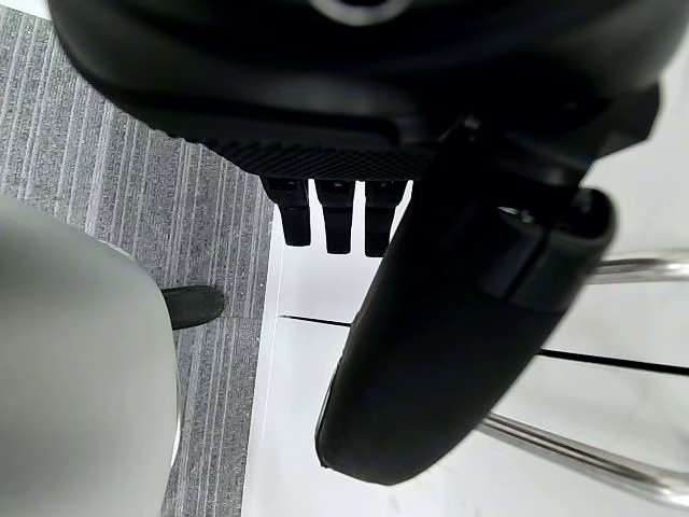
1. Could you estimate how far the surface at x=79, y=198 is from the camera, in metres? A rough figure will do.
Approx. 0.49 metres.
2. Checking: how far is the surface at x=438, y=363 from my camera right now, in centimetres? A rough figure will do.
Approx. 5 centimetres.
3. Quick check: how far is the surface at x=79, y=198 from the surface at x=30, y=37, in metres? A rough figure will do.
Approx. 0.26 metres.
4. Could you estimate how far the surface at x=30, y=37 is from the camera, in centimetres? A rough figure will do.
Approx. 47 centimetres.
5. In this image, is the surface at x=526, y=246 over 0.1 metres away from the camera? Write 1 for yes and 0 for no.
0
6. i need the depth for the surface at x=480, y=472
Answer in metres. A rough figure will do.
Approx. 0.16 metres.
